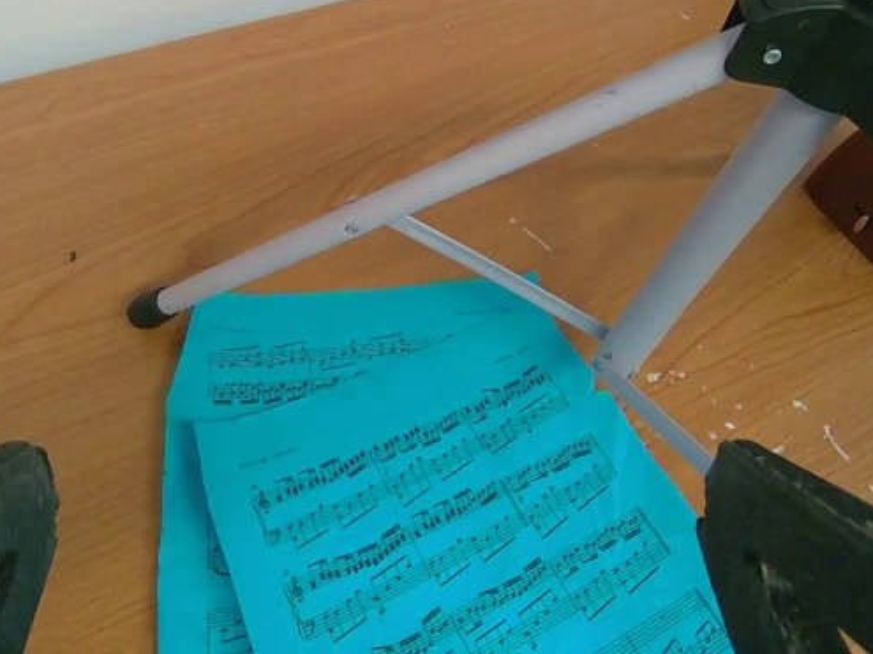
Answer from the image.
Which way should the gripper move sideways to back away from the hub, left or right, from the camera's view? left
If a person looks straight into the lens, is the hub on their right side relative to the blue pages? no
Should the photographer's focus distance for the blue pages be set farther or nearer compared with that for the hub? farther
